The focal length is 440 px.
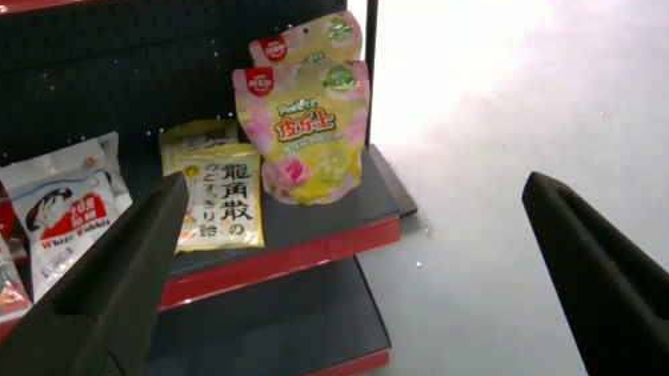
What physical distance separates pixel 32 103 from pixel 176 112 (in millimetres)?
209

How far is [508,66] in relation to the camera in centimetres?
181.6

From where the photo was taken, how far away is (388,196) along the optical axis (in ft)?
2.252

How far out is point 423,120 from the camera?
162.9cm

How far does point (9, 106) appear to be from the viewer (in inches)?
25.75

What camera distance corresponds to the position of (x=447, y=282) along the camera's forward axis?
1.213 meters

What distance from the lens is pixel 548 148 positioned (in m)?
1.581

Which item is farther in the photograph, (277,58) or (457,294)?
(457,294)

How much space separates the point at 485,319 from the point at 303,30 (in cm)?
88.6

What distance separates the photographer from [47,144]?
717mm

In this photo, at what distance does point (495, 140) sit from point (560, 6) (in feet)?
3.034

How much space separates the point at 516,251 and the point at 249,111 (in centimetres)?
100.8

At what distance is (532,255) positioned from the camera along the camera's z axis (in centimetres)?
129.3

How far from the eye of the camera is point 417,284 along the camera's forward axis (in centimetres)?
119.9

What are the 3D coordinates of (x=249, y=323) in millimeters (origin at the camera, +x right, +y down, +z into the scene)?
(-189, 305, 984)

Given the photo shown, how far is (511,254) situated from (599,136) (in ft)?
2.167

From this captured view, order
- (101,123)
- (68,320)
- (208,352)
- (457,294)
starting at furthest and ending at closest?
(457,294) > (208,352) > (101,123) > (68,320)

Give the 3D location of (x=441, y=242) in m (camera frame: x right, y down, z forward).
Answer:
(0.314, 0.158, 1.297)

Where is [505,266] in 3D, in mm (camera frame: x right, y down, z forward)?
(486, 222, 1265)

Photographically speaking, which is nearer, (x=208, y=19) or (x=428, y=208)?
(x=208, y=19)

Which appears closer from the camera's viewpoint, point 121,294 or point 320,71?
point 121,294

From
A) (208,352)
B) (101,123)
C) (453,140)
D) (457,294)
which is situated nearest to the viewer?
(101,123)

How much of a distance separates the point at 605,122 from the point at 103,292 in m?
1.914
